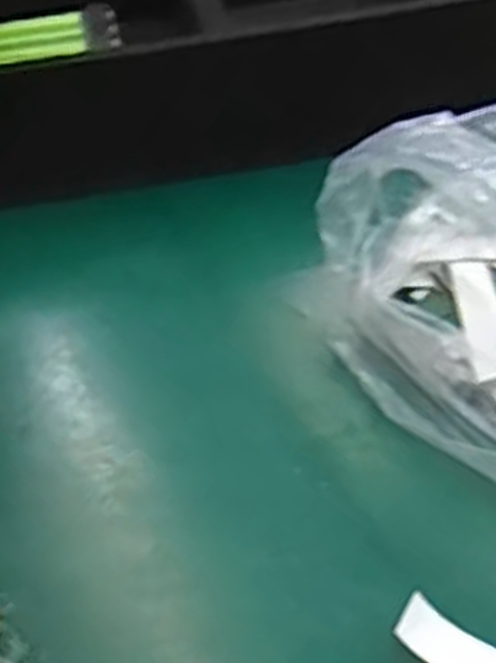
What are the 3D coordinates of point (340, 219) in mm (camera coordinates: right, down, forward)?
(64, -74, 693)

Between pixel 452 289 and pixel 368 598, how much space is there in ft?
0.81

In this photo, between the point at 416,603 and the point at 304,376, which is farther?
the point at 304,376

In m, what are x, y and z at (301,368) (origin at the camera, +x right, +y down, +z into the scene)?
(0.036, 0.027, 0.663)

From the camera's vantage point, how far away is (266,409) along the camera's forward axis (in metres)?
0.64

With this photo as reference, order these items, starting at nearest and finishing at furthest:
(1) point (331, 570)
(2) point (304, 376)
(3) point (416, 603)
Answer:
(3) point (416, 603) → (1) point (331, 570) → (2) point (304, 376)

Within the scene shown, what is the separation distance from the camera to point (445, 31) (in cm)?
85.4

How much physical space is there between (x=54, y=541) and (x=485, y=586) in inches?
9.79

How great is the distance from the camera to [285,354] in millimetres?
677

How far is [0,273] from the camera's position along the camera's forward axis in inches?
30.79

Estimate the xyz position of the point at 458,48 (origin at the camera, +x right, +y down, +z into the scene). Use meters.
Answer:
(0.175, -0.229, 0.861)

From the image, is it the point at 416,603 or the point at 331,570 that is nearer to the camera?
the point at 416,603

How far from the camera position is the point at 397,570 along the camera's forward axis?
520 millimetres

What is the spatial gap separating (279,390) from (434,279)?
0.14 metres

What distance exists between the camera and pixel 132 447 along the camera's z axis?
2.035ft

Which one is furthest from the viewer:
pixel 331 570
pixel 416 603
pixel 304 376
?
pixel 304 376

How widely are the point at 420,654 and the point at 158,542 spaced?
17.4 cm

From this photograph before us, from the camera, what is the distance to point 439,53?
86.3cm

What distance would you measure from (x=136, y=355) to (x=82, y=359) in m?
0.04

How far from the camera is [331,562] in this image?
1.724ft

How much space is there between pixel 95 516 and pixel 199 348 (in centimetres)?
17.3

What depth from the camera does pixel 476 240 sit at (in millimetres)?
675
